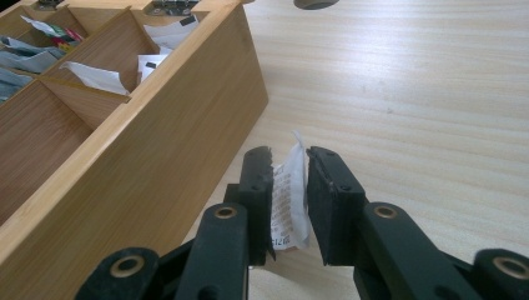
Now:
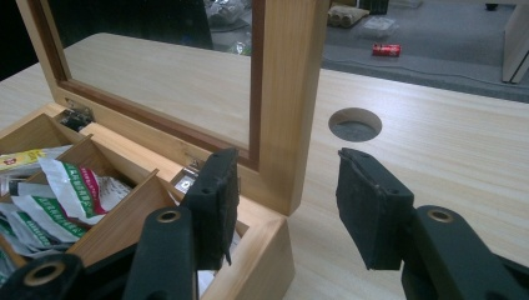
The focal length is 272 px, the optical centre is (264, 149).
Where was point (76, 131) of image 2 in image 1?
[53, 10]
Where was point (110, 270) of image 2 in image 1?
on the gripper
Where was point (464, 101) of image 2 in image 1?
out of view
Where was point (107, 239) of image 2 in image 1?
[94, 59]
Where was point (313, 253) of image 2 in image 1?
[285, 86]
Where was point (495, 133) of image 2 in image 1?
out of view
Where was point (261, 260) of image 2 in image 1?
[221, 28]
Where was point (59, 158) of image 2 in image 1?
[40, 21]
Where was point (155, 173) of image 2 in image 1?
[128, 8]
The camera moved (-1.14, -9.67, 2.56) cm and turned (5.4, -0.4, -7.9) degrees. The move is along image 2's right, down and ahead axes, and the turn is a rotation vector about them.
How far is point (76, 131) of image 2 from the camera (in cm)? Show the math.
Same point in image 1: (53, 10)
Lens distortion: small
Corrected for the turn = (53, 10) rotated by (-5.4, 0.4, 7.9) degrees = (84, 16)
Shift in y = 16 - 131 = -115 px
Pixels from centre = 16 - 149 = -133 px
Depth = (focal length · move down - pixels from centre · move ahead) / shift = (272 · (-9.67) - (-133) · 2.56) / (-115) = (-2630.24 - (-340.48)) / (-115) = -2289.76 / (-115) = 19.9 cm
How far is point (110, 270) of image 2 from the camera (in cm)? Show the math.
Same point in image 1: it moves with the camera, so can't triangulate
Depth ≈ 5.9 cm
